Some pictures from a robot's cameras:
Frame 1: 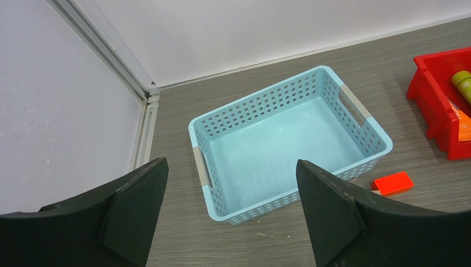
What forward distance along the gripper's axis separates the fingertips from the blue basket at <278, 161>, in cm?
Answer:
17.8 cm
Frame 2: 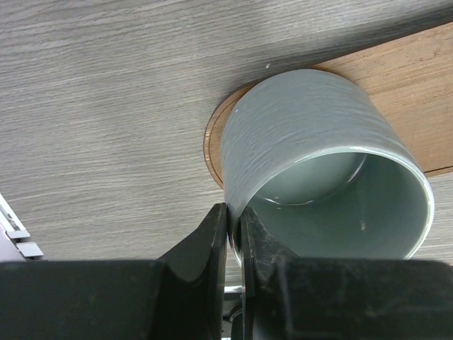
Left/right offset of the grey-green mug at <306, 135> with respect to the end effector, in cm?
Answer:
3.0 cm right
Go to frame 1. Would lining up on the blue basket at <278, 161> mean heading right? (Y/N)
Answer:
Y
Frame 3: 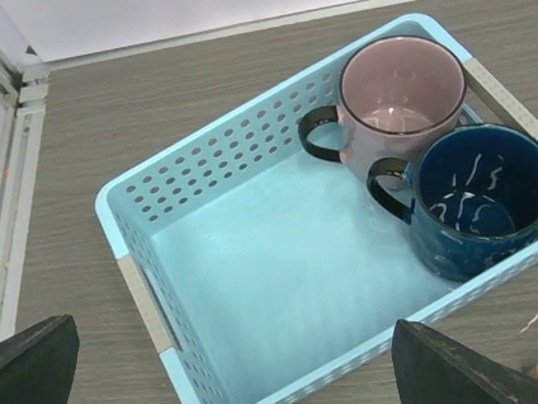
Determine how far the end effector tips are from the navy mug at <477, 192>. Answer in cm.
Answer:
33.7 cm
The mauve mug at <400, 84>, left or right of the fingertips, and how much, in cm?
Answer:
12.9 cm right
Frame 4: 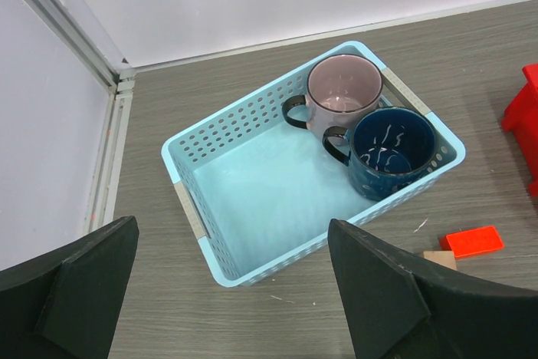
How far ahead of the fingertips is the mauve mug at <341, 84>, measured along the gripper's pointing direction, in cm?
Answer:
30.0 cm
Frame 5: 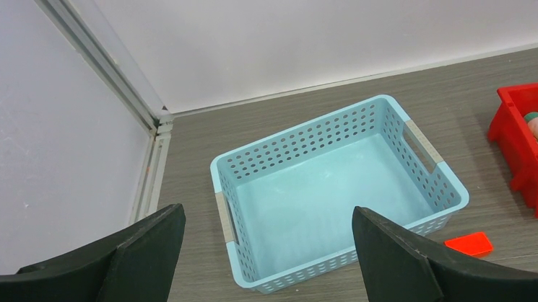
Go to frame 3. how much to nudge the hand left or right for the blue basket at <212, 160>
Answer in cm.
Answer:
2.0 cm left
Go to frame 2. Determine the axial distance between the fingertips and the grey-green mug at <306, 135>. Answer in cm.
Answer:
0.6 cm
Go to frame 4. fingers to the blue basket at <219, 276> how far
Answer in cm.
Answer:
21.1 cm
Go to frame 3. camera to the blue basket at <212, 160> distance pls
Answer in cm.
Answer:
45.0 cm
